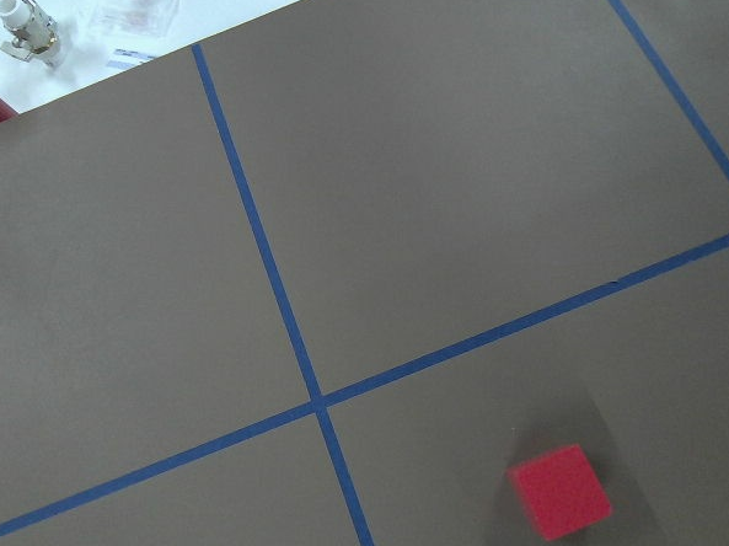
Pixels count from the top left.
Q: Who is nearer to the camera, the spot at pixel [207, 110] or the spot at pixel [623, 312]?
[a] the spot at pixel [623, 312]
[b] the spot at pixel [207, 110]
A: [a]
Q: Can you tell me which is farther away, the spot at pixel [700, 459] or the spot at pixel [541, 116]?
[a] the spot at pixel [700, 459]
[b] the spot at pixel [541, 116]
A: [b]
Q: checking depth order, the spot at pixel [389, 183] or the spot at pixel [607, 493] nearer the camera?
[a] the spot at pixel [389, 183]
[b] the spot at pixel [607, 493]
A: [b]
